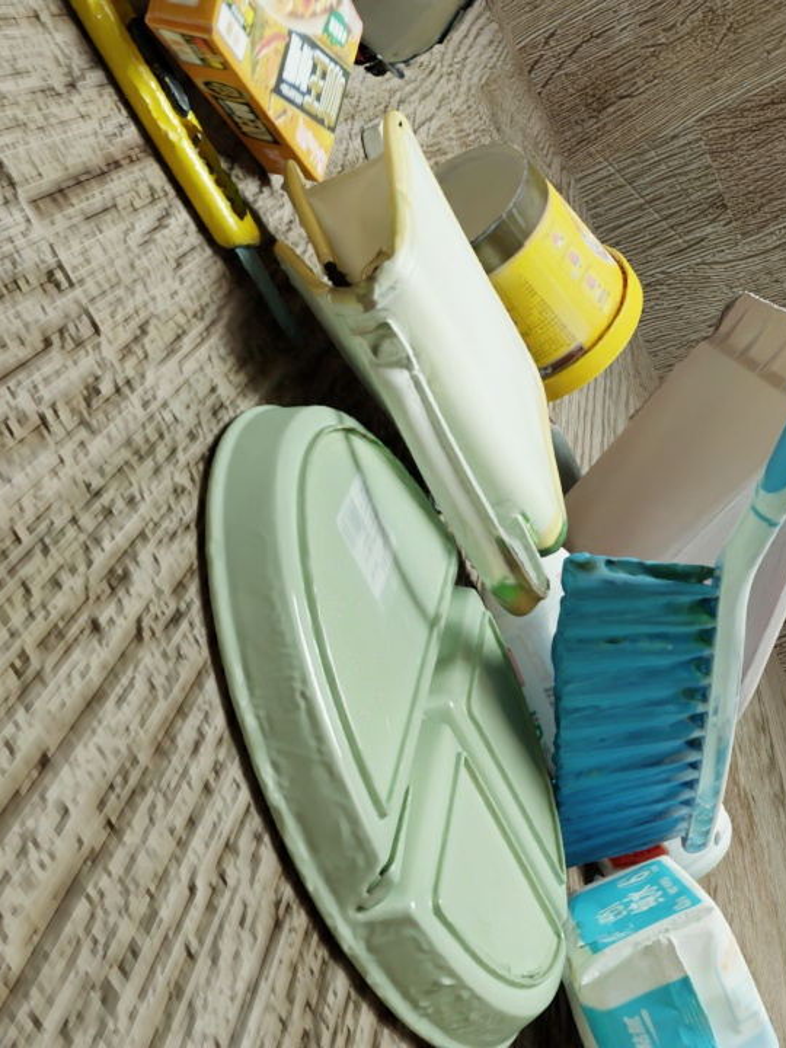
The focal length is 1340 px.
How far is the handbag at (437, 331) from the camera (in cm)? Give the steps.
Edges: (291, 165), (527, 614)
Physical size: about 19.8 cm
Apparent size = sqrt((527 - 291)^2 + (614 - 165)^2) = 507 px
Distance = focal length * physical size / apparent size = 1340 * 19.8 / 507 = 52.3 cm
